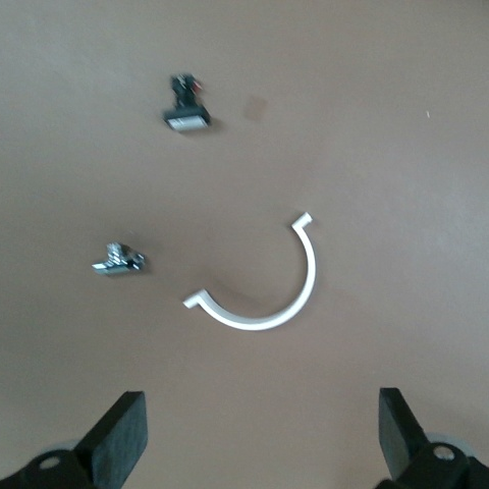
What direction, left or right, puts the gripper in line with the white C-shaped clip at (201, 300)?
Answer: left
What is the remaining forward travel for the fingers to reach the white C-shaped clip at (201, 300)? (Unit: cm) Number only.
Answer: 33.6
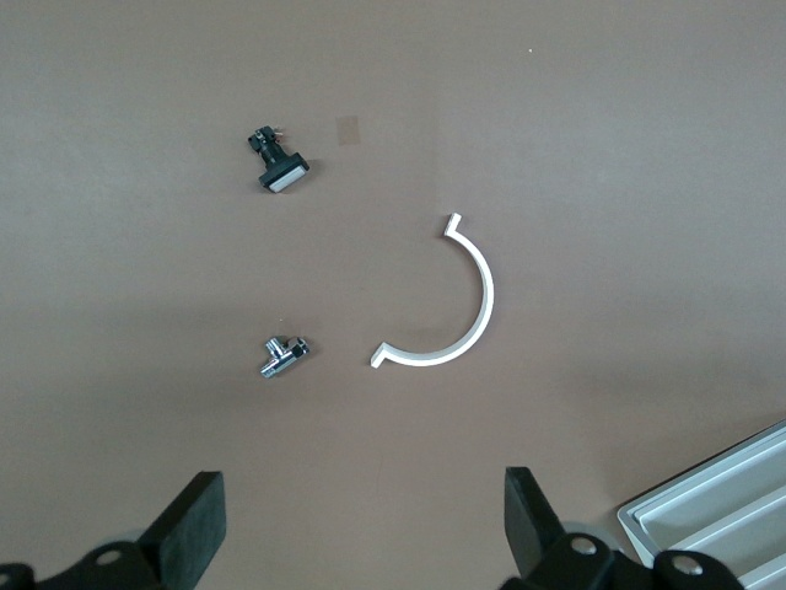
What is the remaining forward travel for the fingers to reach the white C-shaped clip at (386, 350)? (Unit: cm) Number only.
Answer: 37.5
